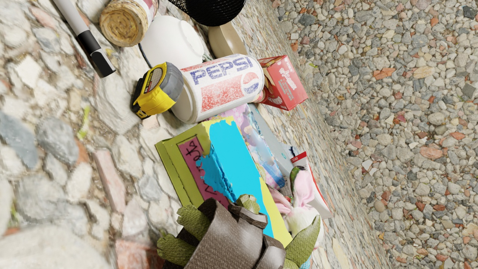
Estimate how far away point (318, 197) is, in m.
0.736
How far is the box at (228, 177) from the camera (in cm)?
46.3
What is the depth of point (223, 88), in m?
0.471
